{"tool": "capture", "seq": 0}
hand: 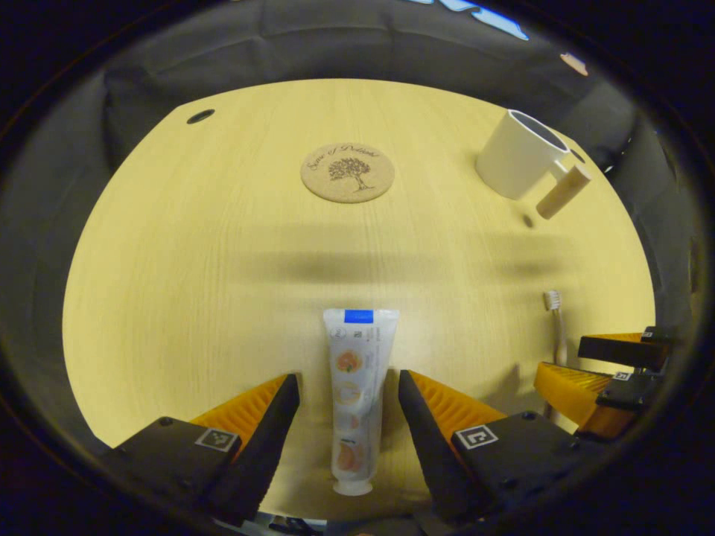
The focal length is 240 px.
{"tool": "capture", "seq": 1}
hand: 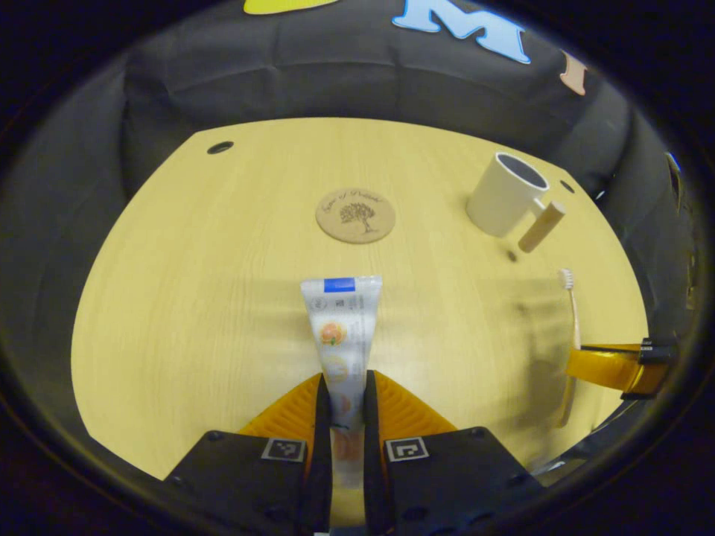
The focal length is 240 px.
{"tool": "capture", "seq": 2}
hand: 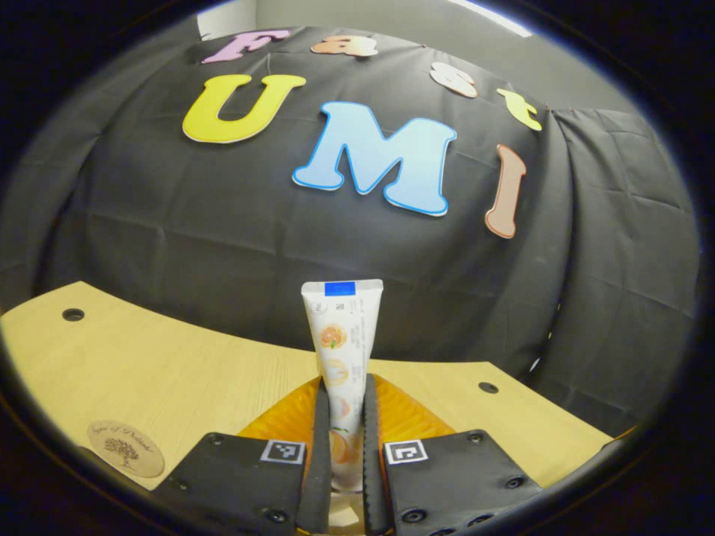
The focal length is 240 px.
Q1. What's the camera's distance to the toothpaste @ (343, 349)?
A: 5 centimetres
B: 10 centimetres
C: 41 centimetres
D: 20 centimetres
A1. B

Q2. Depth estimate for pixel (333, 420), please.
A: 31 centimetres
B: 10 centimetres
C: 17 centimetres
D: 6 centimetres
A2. B

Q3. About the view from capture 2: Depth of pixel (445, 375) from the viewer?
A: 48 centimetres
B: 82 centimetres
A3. A

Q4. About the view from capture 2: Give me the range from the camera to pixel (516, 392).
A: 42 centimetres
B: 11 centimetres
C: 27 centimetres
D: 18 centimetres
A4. A

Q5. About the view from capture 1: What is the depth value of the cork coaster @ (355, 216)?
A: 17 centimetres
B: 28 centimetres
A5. B

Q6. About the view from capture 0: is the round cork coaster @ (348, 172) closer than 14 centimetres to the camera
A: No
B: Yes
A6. A

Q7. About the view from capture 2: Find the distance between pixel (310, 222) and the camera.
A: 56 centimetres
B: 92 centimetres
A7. A

